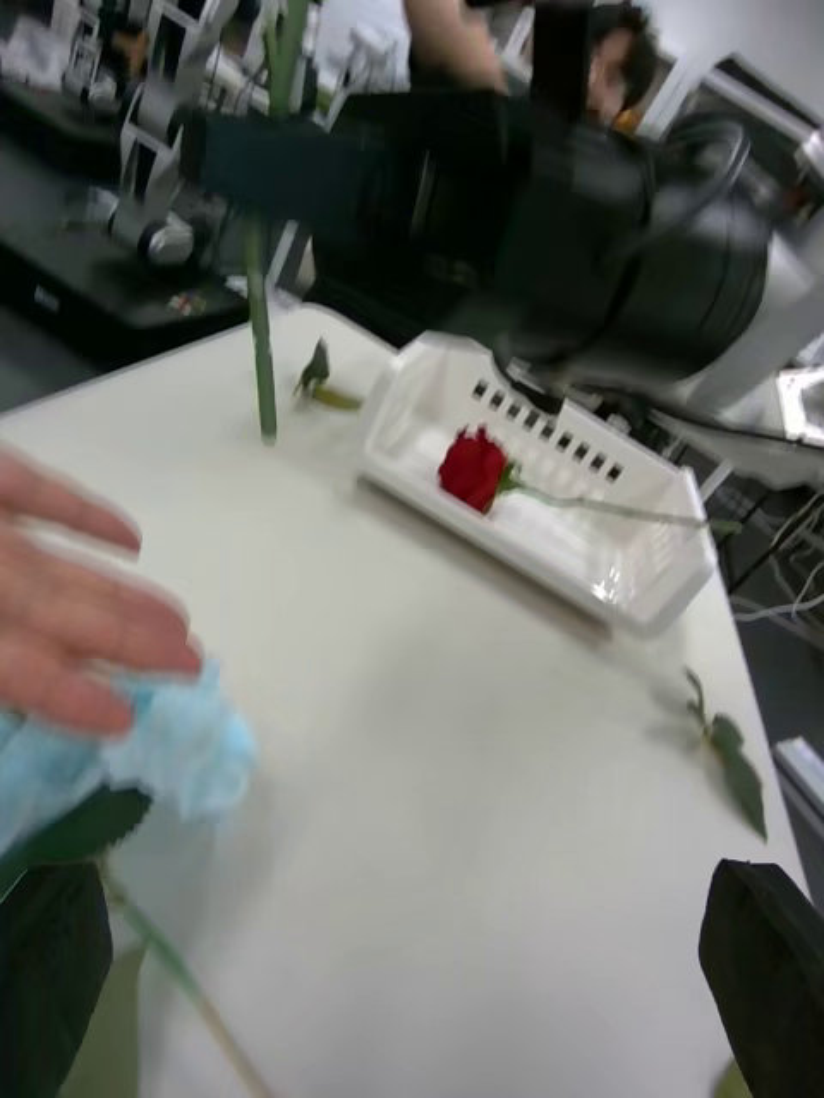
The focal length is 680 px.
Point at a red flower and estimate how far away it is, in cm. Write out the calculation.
Position in the image: (476, 470)
Opposite edges: (449, 453), (504, 481)
Size in the image = √((504 - 449)² + (481 - 453)²) = 62 px
Actual size ≈ 6.5 cm
Distance from the camera = focal length · actual size / size in the image = 680 · 6.5 / 62 = 71.3 cm
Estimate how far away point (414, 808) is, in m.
0.41
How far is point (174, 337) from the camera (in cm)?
212.9
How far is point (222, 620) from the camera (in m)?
0.46
